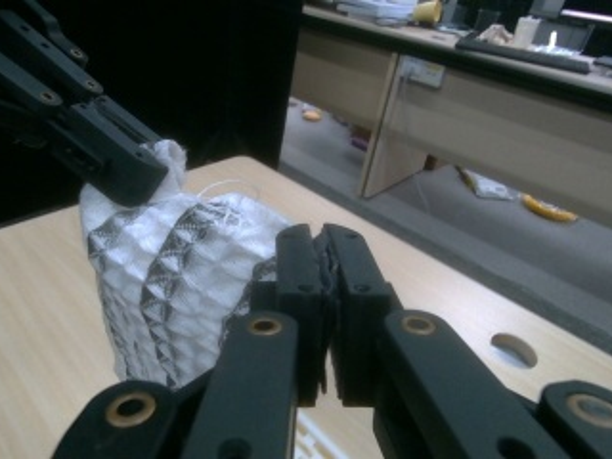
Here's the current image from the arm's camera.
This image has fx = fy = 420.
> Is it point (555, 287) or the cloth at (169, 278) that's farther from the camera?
Point (555, 287)
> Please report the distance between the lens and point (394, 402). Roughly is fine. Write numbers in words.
Seven centimetres
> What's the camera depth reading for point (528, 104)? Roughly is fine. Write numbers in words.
One hundred forty-one centimetres
